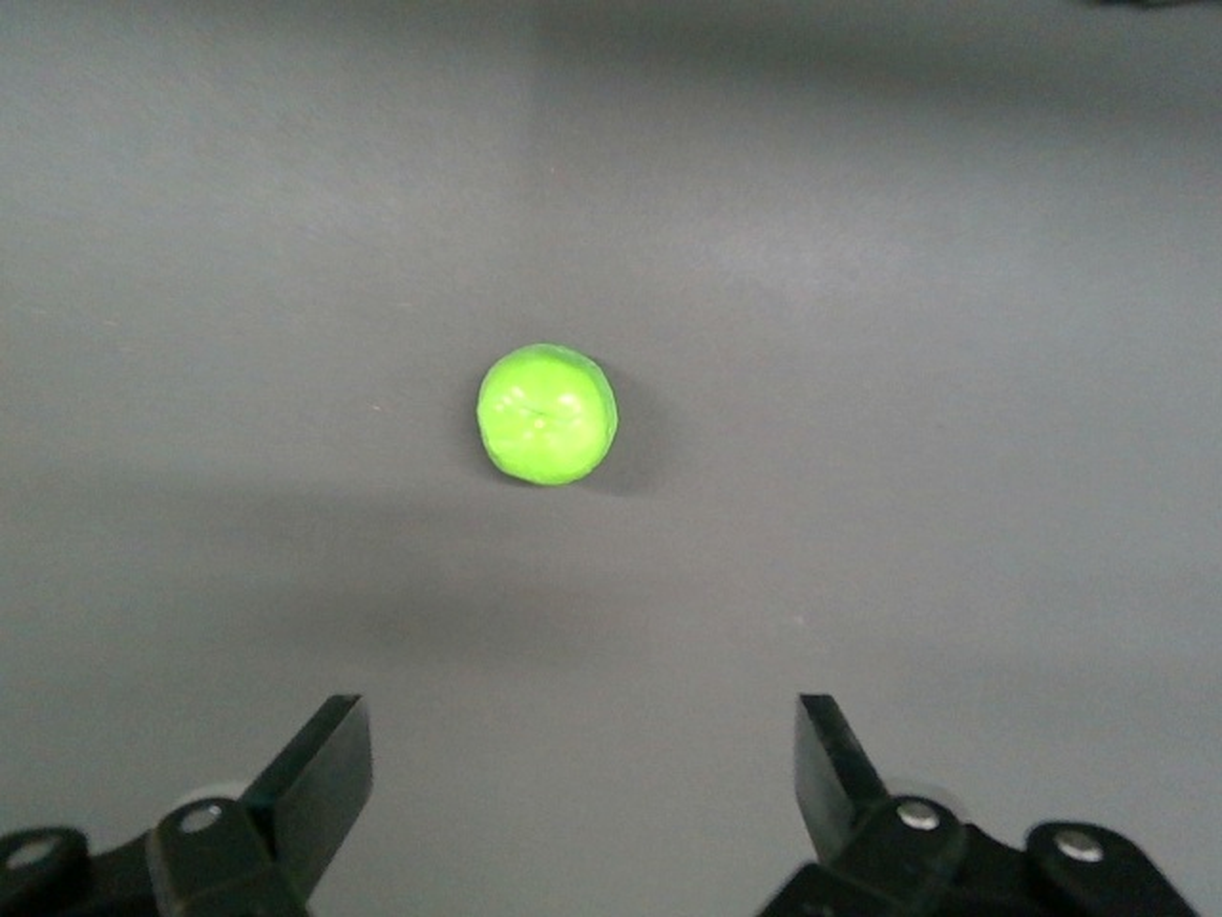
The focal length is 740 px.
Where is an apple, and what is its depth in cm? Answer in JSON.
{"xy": [547, 413], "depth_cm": 36.3}
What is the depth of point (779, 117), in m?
0.414
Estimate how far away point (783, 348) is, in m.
0.434
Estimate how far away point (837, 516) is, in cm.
45.0
